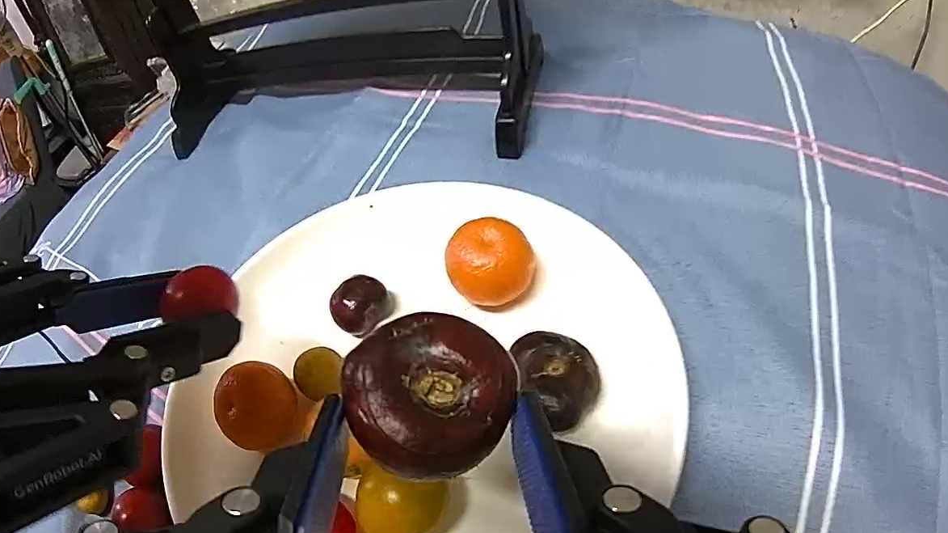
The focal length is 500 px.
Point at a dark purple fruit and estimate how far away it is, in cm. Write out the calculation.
Pixel: (361, 302)
Opposite edges: (338, 325), (381, 283)
Size in the image = √((381 − 338)² + (325 − 283)²) = 60 px
Physical size ≈ 3.2 cm
Depth = focal length × physical size ÷ size in the image = 500 × 3.2 ÷ 60 = 26.7 cm
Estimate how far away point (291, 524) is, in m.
0.073
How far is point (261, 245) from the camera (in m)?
0.333
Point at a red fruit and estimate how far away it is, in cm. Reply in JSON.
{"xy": [200, 290], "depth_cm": 16.6}
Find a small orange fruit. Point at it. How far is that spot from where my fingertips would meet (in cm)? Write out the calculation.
Where the fingertips would meet: pixel (438, 417), depth ≈ 12.9 cm
Small orange fruit: pixel (487, 254), depth ≈ 24.0 cm
Ahead = object depth − fingertip depth = 24.0 − 12.9 = 11.1 cm
Right of the fingertips ≈ 2.5 cm
Down from the fingertips ≈ -4.9 cm
Total distance = √(ahead² + right² + down²) = √(11.1² + 2.5² + (-4.9)²) = 12.4 cm
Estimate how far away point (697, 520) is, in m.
0.174
